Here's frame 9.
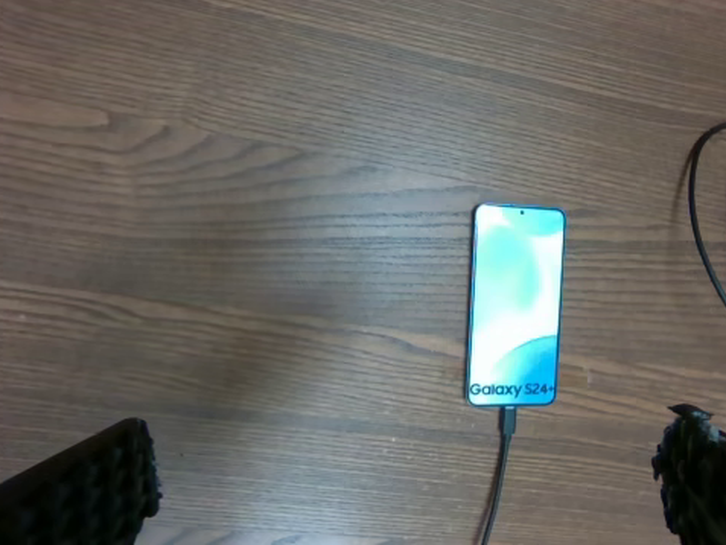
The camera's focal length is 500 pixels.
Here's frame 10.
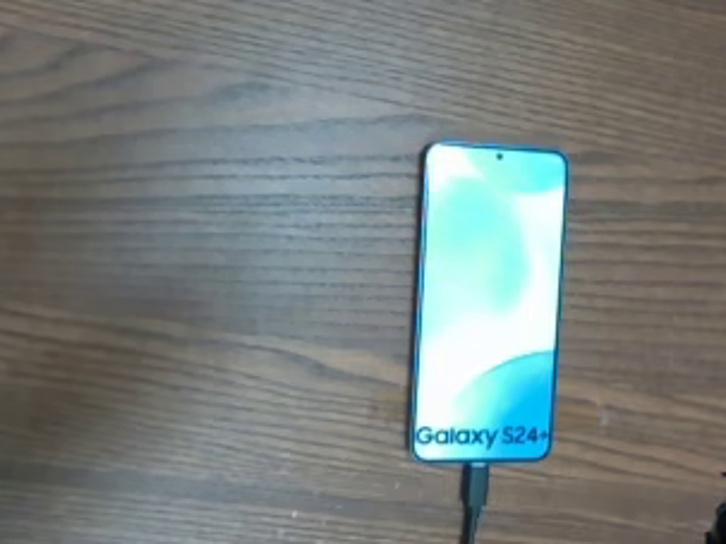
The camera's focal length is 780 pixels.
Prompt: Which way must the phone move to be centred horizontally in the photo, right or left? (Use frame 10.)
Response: left

